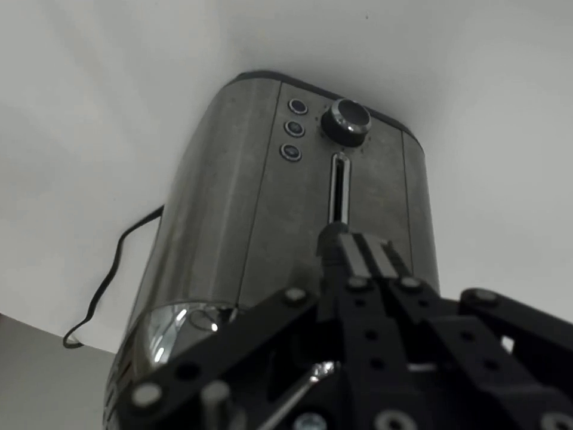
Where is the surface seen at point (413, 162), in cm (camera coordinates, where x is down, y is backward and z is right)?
(-3.2, -26.6, 7.7)

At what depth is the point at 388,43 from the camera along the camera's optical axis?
268mm

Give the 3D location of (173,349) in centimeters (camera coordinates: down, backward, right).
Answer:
(5.2, -16.9, -4.4)

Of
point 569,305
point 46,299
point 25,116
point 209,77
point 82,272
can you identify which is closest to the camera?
point 209,77

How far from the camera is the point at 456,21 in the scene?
256mm

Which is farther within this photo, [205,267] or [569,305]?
[569,305]

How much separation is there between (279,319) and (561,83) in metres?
0.26

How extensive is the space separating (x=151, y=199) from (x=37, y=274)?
0.20 m

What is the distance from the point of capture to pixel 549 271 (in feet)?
1.32

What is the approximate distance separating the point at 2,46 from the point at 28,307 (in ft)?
1.18

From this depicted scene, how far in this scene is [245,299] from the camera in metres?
0.17

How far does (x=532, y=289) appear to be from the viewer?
0.42 metres

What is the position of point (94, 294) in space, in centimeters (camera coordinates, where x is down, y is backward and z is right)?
(8.9, -48.5, -21.5)

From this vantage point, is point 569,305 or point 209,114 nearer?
point 209,114

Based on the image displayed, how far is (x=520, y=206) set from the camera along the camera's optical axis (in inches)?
13.78

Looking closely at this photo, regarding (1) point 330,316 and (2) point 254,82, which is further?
(2) point 254,82

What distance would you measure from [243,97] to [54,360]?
39.60 inches

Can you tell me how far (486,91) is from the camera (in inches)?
11.20

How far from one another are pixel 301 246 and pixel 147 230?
0.25m

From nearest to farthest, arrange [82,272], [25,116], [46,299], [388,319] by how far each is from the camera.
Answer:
[388,319] < [25,116] < [82,272] < [46,299]

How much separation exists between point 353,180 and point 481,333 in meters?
0.14

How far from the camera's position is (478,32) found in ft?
0.85

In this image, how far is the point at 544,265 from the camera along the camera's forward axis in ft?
1.30
